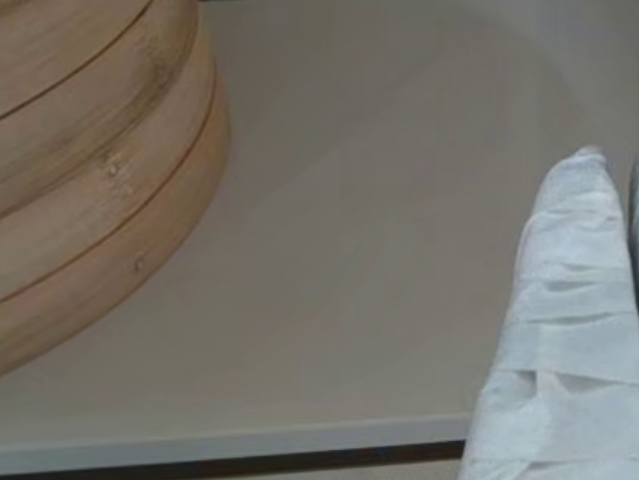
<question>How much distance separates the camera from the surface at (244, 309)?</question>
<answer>roughly 27.2 centimetres</answer>
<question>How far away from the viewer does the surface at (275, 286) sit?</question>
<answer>roughly 27.6 centimetres</answer>
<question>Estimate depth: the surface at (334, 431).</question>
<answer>roughly 24.3 centimetres</answer>
